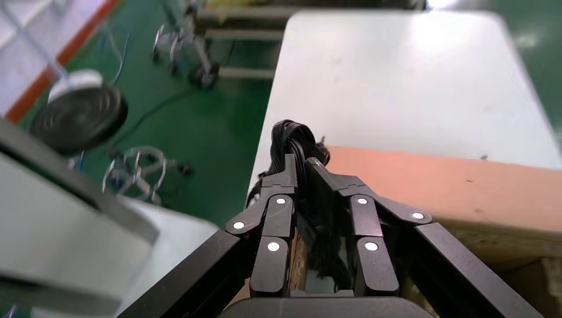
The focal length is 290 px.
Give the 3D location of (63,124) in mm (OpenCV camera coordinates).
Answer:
(-771, -134, 1008)

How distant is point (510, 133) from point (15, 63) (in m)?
2.75

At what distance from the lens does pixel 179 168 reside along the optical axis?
158.0 centimetres

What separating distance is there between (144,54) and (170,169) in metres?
1.16

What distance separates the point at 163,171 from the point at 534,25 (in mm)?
2650

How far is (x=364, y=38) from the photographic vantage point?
78.3cm

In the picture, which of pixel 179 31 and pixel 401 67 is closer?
pixel 401 67

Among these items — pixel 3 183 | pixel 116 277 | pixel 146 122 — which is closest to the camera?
pixel 3 183

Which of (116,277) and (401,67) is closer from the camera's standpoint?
(401,67)

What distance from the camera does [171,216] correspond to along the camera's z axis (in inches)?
44.88

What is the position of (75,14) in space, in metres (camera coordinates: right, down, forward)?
(-1.698, -1.205, 2.338)

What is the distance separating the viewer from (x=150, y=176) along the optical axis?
5.258ft

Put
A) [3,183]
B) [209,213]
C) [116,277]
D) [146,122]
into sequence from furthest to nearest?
[146,122] → [209,213] → [116,277] → [3,183]

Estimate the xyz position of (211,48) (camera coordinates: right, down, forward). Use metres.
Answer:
(-0.522, -0.831, 2.108)

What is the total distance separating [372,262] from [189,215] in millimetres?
1478

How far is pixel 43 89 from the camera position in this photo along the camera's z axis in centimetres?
211.7

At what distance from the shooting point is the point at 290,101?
688mm

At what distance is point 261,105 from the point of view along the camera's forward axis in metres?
1.80

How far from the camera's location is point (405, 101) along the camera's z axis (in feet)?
2.15

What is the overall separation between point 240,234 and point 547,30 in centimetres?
278.4

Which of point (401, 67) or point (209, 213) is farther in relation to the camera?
point (209, 213)

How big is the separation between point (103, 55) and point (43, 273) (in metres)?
2.14

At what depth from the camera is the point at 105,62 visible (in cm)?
223.5
